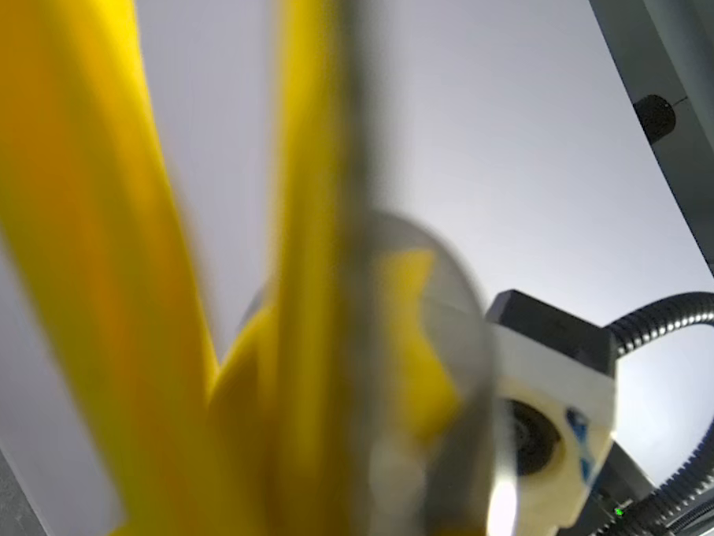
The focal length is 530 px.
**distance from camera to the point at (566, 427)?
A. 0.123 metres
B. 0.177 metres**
A

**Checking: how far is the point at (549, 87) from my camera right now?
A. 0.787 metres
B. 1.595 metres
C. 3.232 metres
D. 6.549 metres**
A

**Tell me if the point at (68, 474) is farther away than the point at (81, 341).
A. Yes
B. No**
A

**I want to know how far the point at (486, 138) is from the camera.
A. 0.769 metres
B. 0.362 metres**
A

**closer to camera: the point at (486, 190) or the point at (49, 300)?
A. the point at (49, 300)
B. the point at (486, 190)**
A

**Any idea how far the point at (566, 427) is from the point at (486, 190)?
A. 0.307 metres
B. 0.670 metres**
B

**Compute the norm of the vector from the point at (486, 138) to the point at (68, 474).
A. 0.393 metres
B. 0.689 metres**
B

